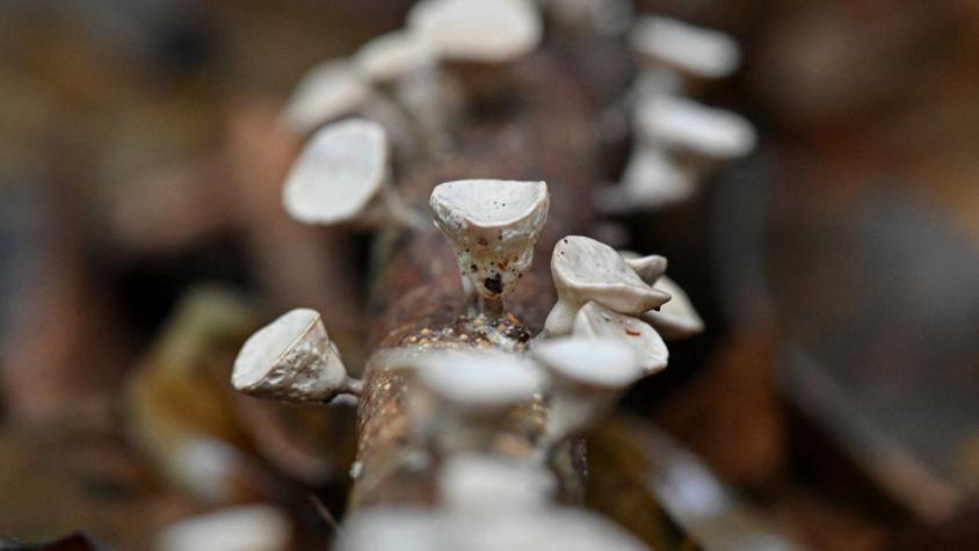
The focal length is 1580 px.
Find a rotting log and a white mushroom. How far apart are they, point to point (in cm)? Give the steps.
Rotting log: pixel (434, 266), depth ≈ 13.6 cm
White mushroom: pixel (346, 179), depth ≈ 13.6 cm
Gap across the image ≈ 1.1 cm
Depth gap = 13.6 - 13.6 = 0.0 cm
Straight-line distance = √(gap across the image² + depth gap²) = √(1.1² + 0.0²) = 1.1 cm
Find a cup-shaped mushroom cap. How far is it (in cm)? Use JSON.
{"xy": [479, 378], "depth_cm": 9.6}
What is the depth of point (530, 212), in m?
0.114
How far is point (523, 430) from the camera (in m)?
0.107
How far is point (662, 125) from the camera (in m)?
0.168
